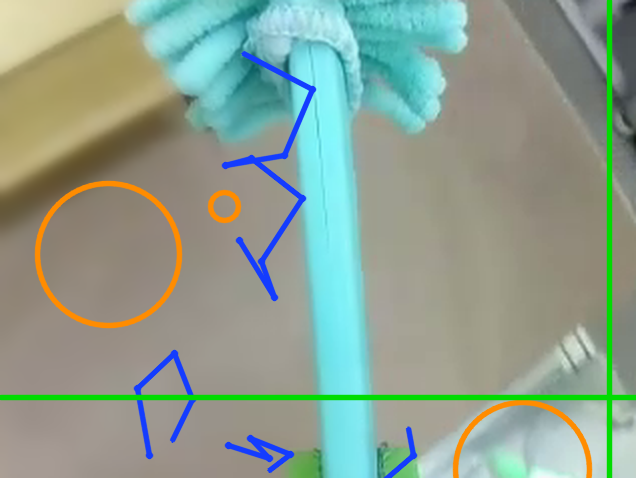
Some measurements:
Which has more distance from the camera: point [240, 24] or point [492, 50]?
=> point [492, 50]
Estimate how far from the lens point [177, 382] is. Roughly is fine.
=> 673 mm
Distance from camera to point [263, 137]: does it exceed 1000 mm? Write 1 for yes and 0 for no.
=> 0
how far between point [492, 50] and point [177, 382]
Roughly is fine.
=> 539 mm
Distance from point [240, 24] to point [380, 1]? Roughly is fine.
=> 28 mm
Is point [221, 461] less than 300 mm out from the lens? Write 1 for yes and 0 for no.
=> 0
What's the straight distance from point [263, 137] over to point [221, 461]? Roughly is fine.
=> 329 mm
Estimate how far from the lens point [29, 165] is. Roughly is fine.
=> 513 mm
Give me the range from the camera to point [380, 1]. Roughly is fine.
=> 141 mm
